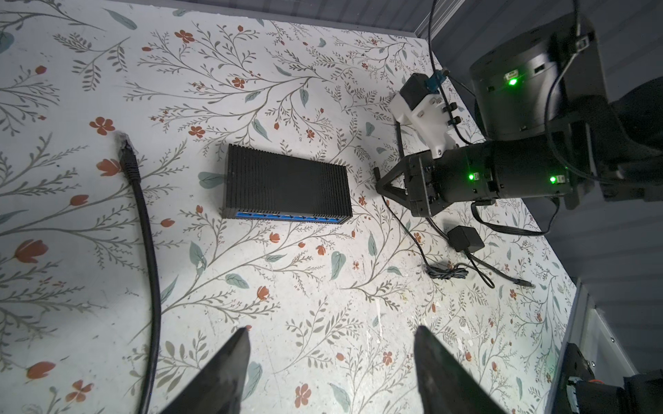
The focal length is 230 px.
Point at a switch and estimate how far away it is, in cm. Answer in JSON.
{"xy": [287, 183], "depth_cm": 25.2}
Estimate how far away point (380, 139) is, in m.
0.396
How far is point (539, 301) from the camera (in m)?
0.461
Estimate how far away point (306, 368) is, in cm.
22.3
